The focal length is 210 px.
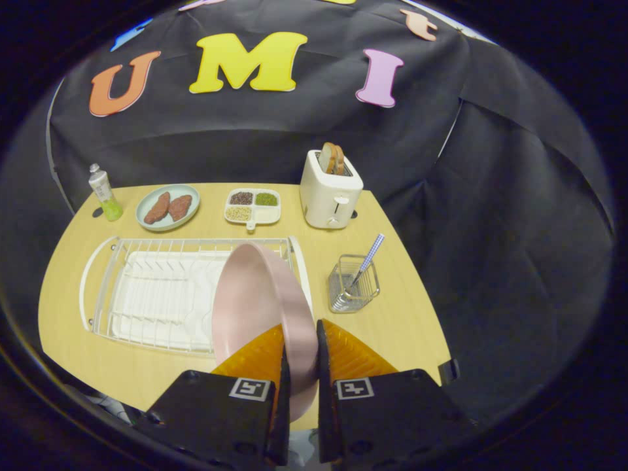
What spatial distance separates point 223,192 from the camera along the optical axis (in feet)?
2.04

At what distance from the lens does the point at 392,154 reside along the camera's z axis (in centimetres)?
76.7

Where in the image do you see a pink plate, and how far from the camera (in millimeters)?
(254, 301), 223 millimeters

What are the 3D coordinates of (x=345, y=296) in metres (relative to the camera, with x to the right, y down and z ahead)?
(0.057, 0.124, 0.364)

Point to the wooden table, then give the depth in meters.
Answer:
(398, 320), 0.408 meters

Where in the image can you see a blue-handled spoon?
(367, 259)

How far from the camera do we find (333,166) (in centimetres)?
51.8

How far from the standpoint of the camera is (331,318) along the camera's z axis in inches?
15.52

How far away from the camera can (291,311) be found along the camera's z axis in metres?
0.12

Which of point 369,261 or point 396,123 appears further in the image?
point 396,123

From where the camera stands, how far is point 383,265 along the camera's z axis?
0.52m

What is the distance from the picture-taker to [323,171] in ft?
1.74

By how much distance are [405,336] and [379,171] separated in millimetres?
718

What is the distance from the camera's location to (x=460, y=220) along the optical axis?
2.364ft

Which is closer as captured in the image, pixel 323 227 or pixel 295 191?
pixel 323 227

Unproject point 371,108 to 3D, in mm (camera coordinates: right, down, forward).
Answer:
(209, -522, 599)

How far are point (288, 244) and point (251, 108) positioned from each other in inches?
20.82

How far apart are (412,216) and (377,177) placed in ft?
1.05

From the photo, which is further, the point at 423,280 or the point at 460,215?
the point at 423,280

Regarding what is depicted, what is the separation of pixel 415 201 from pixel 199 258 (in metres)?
0.97

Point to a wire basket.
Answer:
(352,284)

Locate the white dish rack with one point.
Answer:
(156, 294)
